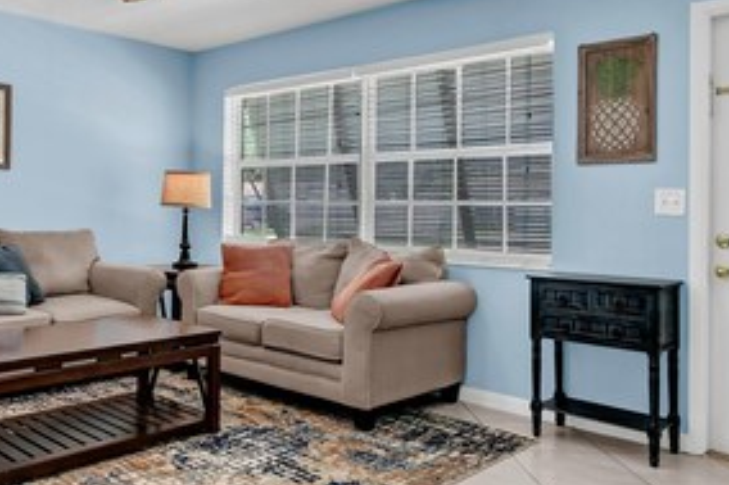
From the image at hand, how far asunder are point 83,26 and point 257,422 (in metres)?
3.20

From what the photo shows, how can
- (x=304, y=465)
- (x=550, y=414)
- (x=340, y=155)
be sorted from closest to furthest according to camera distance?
(x=304, y=465), (x=550, y=414), (x=340, y=155)

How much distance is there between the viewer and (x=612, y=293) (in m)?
3.55

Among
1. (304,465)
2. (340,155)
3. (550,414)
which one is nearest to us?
(304,465)

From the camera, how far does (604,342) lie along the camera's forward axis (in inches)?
140

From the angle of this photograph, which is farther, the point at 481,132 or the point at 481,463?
the point at 481,132

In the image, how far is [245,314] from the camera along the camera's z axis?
13.8ft

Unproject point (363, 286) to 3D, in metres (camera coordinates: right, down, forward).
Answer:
(-0.03, 0.23, 4.00)

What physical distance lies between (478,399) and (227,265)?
175cm

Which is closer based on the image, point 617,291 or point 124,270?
point 617,291

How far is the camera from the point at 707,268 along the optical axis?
3598 mm

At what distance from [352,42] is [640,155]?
2052mm

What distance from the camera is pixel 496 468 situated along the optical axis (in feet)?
10.8

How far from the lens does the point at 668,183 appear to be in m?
3.67

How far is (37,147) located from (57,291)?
3.50 feet

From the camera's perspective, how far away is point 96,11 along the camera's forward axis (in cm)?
462

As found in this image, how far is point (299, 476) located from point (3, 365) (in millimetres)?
1251

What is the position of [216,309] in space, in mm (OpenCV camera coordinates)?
(-920, 402, 4400)

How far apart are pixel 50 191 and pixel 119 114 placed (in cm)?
83

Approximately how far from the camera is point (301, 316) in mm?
4127

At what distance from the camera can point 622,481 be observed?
3.25 metres

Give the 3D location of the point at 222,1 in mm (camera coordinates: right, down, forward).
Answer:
(-909, -1523, 4427)

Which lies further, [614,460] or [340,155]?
[340,155]
